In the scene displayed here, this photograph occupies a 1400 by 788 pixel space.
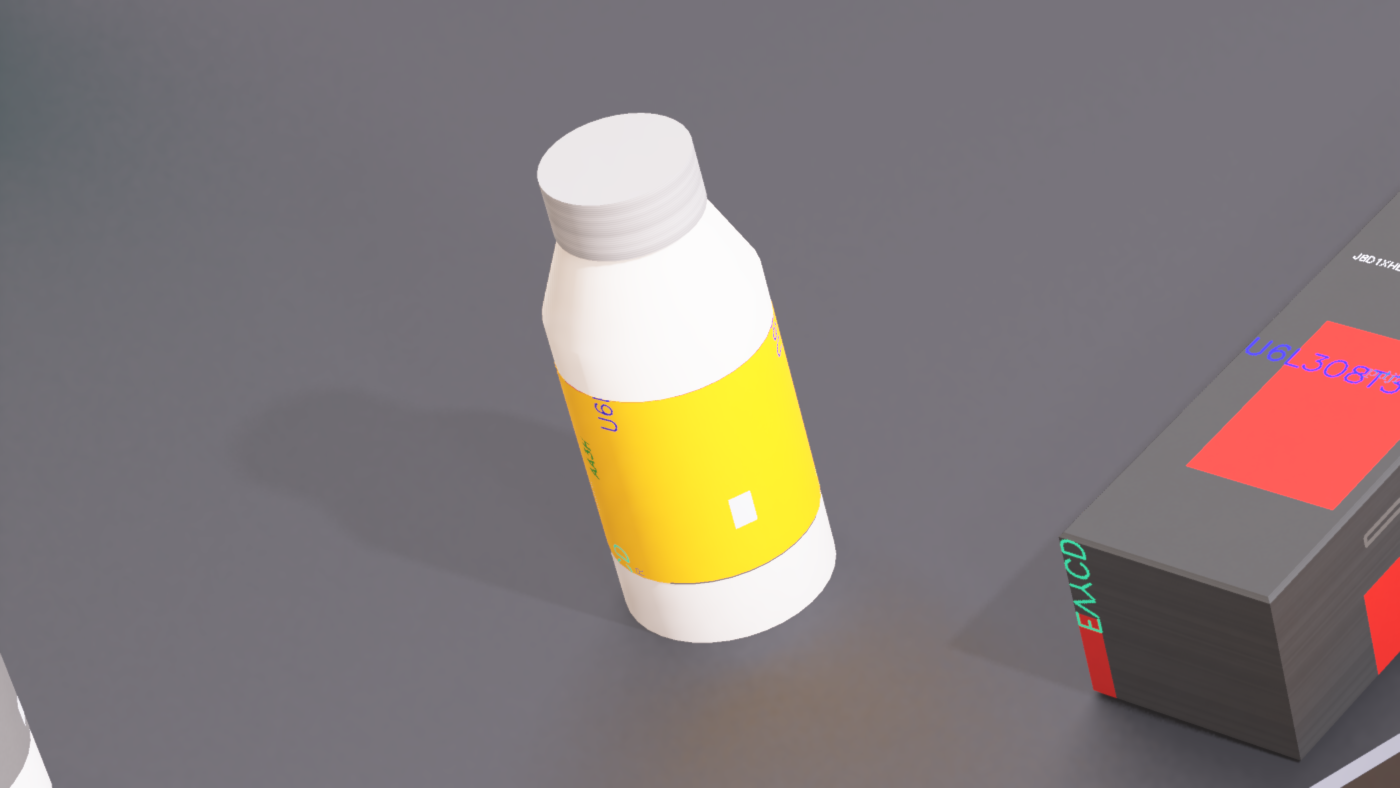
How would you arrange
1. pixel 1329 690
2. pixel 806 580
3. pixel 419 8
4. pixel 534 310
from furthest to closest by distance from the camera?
pixel 419 8 → pixel 534 310 → pixel 806 580 → pixel 1329 690

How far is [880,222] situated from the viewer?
1.077 meters

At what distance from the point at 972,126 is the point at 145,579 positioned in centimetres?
21.3

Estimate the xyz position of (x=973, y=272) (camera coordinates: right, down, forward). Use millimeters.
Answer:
(58, -26, 1054)

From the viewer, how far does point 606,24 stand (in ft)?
3.831

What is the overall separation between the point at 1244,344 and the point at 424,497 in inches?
6.82

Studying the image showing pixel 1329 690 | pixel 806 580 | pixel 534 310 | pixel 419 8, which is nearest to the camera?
pixel 1329 690

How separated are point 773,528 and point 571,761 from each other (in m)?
0.060

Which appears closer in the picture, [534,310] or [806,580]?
[806,580]

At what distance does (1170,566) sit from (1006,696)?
57 mm

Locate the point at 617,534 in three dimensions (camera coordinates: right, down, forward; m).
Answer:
(-0.016, 0.027, 0.967)

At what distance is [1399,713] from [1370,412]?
5.6cm

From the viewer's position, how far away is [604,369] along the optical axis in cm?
93.6

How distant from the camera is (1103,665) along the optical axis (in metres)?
0.928

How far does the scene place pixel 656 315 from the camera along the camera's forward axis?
0.930m

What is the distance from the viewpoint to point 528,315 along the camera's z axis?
1078mm

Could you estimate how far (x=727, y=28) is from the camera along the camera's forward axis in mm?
1154

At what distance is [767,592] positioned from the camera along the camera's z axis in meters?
0.968

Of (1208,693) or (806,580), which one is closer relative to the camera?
(1208,693)

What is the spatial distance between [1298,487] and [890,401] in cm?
13.7

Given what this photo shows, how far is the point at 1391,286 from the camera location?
0.950 meters

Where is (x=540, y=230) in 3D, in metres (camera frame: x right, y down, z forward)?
(-0.036, -0.037, 1.104)
